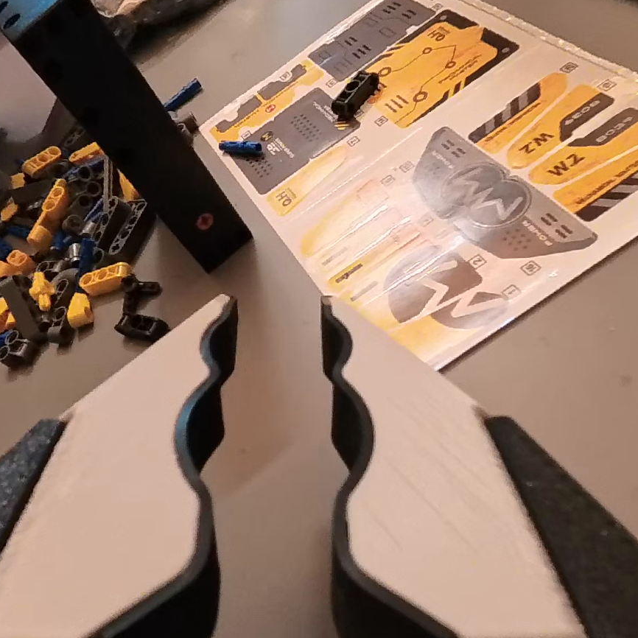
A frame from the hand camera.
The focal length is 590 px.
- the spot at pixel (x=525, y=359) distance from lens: 17.1 cm
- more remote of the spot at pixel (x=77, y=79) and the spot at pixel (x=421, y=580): the spot at pixel (x=77, y=79)
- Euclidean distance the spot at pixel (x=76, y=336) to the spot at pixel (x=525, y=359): 18.0 cm
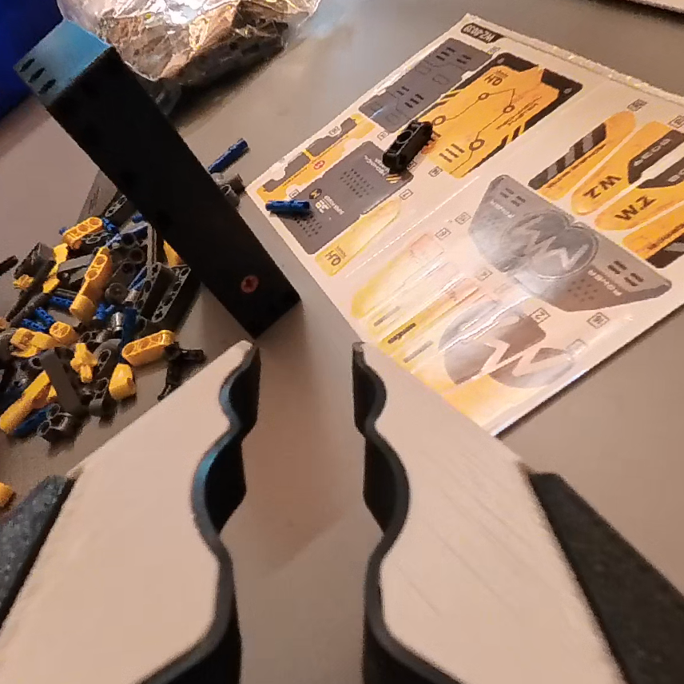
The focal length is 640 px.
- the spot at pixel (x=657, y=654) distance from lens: 6.8 cm
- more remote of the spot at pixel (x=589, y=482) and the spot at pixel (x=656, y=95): the spot at pixel (x=656, y=95)
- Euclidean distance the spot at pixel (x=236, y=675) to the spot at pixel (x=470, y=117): 24.2 cm
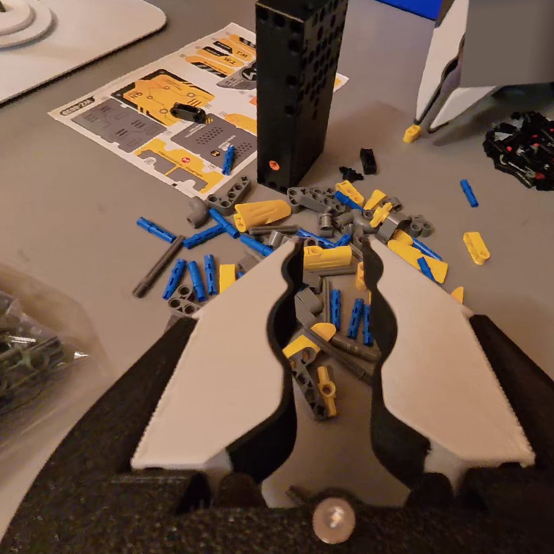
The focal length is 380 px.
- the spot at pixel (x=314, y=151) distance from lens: 25.6 cm
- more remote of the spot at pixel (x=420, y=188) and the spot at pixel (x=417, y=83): the spot at pixel (x=417, y=83)
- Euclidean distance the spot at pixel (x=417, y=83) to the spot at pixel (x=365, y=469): 33.1 cm
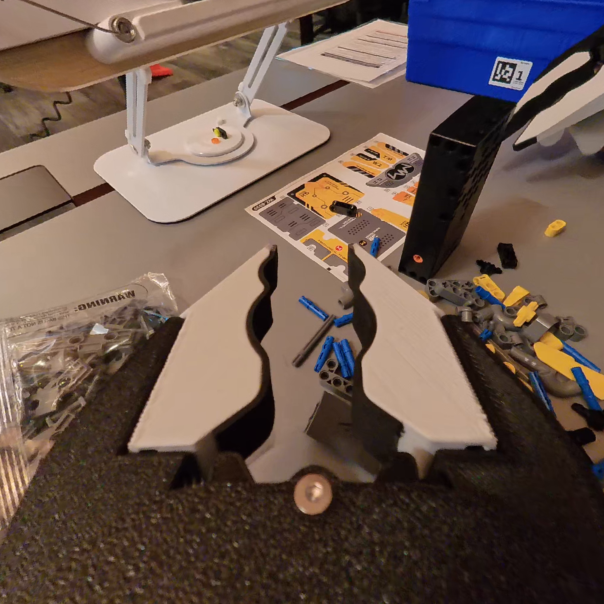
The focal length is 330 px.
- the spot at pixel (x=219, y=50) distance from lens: 273.7 cm
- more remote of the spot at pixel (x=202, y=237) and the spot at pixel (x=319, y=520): the spot at pixel (x=202, y=237)
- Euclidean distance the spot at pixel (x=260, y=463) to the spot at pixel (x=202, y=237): 18.4 cm
